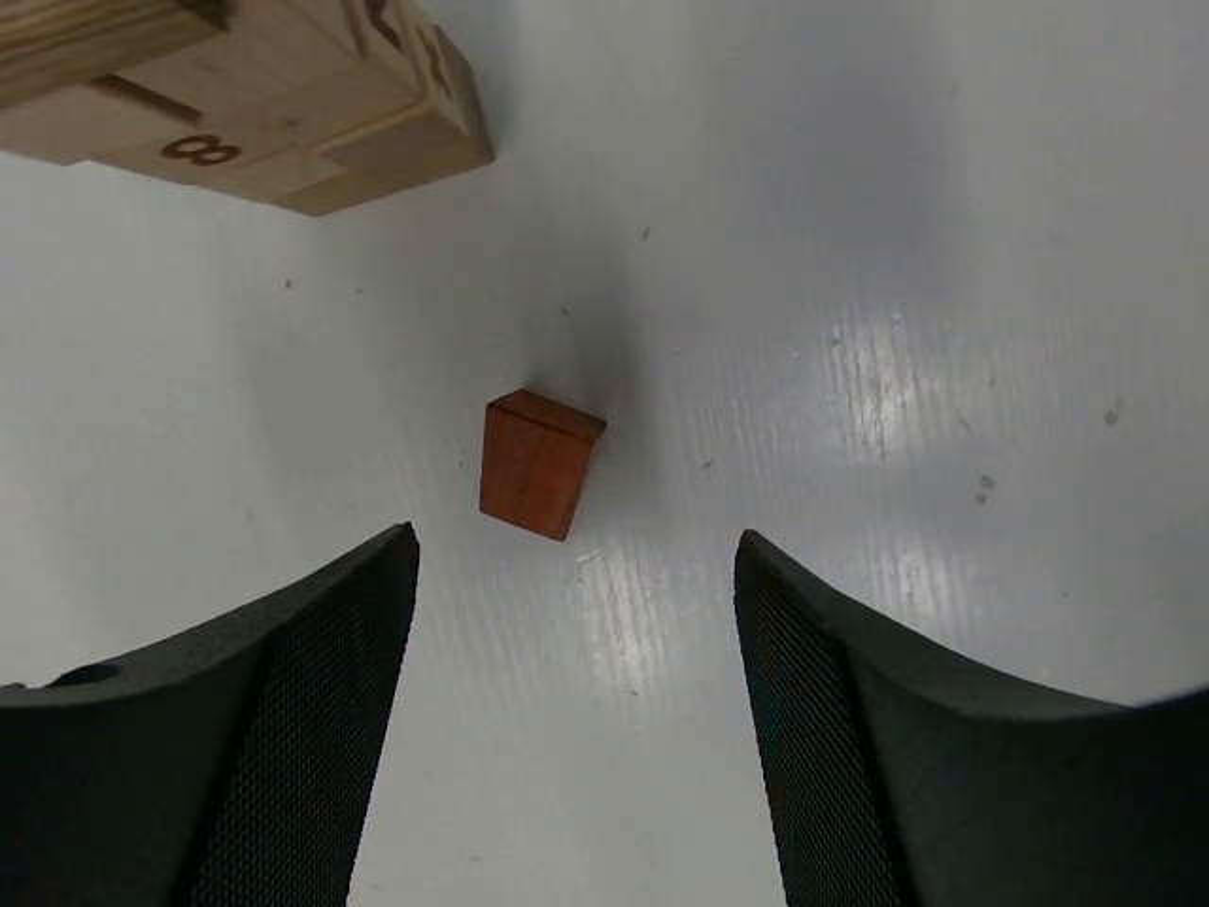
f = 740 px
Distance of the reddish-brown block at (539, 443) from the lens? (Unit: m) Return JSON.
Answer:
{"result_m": 0.194}
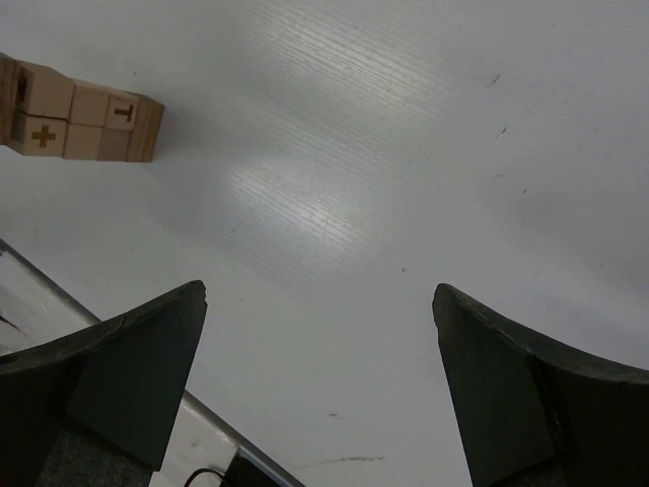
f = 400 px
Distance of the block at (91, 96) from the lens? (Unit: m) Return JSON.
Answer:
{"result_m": 0.312}
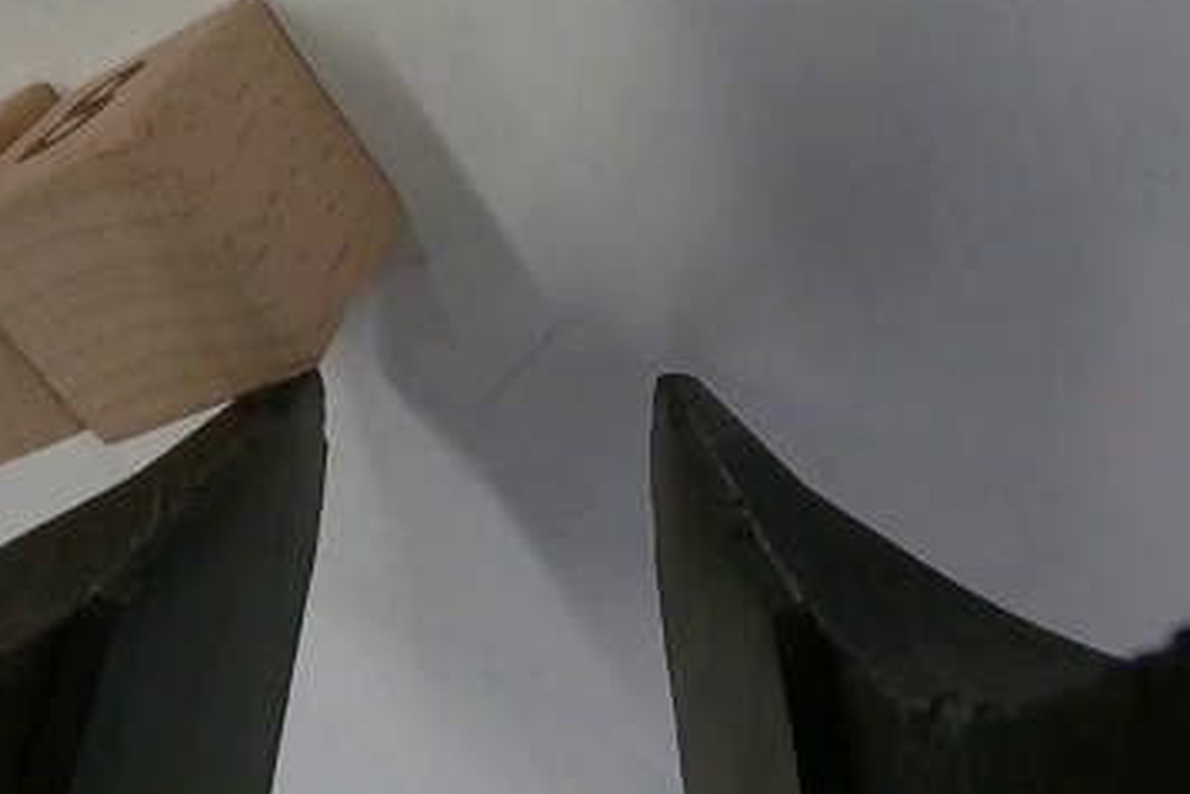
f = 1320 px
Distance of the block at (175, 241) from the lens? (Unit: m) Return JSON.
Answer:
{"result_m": 0.121}
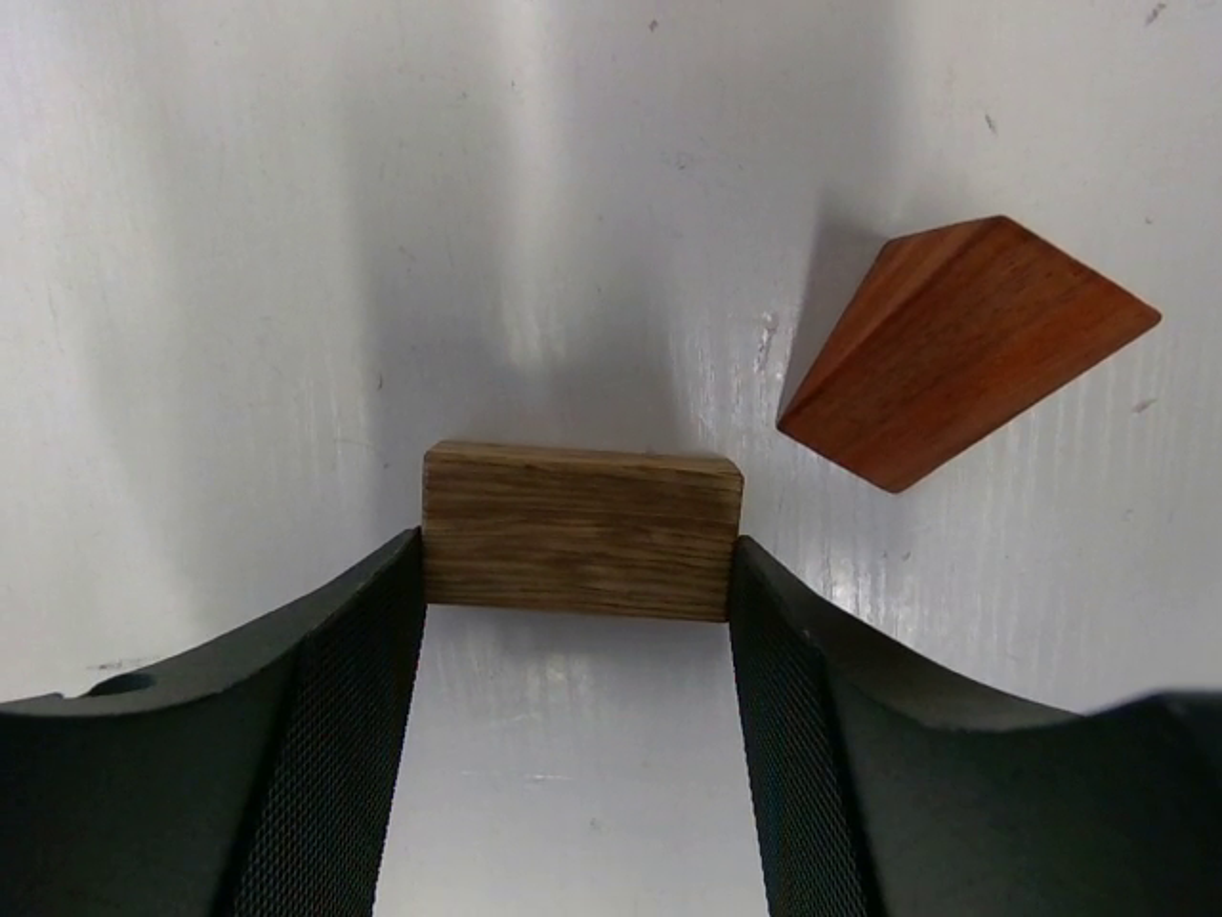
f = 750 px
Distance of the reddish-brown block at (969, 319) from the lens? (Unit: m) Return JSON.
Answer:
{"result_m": 0.114}
